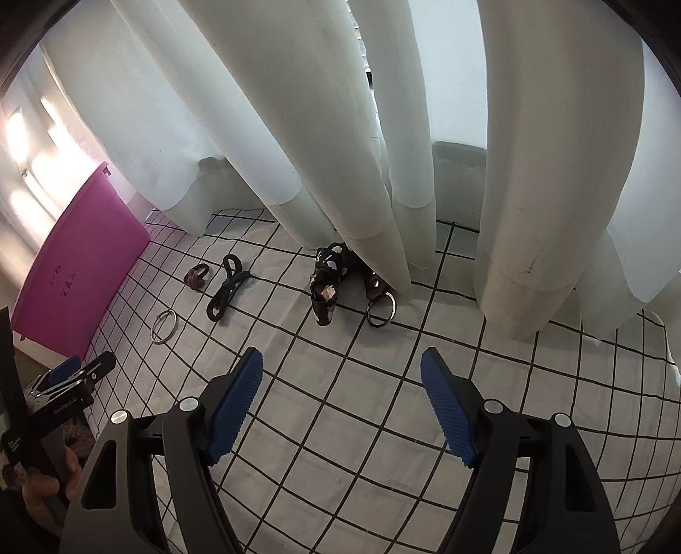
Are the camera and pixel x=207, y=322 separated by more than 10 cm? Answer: yes
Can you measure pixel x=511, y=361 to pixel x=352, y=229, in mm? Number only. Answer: 150
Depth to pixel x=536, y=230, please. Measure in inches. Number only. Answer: 3.5
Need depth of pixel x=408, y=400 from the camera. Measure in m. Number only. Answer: 0.169
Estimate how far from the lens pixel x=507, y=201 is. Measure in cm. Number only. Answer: 9.5
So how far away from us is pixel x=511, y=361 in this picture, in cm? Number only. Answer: 16.0
